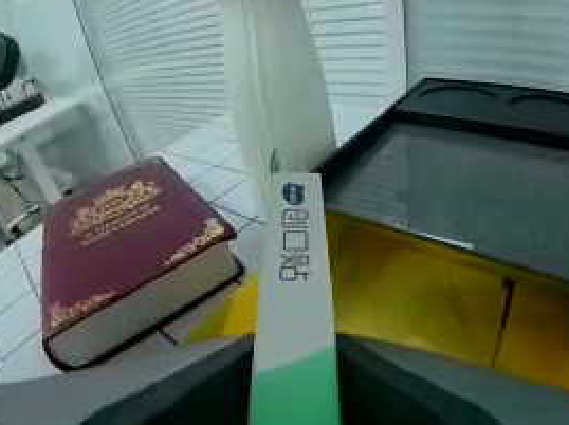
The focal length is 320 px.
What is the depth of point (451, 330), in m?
0.177
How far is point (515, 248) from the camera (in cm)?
15.6
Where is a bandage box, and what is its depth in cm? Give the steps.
Pixel: (297, 318)
Opposite edges: (257, 321), (333, 321)
Size in pixels = 333 − 257 = 76 px
Real size ≈ 2.4 cm
Depth = focal length × real size / size in pixels = 320 × 2.4 / 76 = 10.1 cm
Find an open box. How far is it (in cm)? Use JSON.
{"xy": [460, 309], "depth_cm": 18.8}
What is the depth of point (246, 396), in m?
0.088
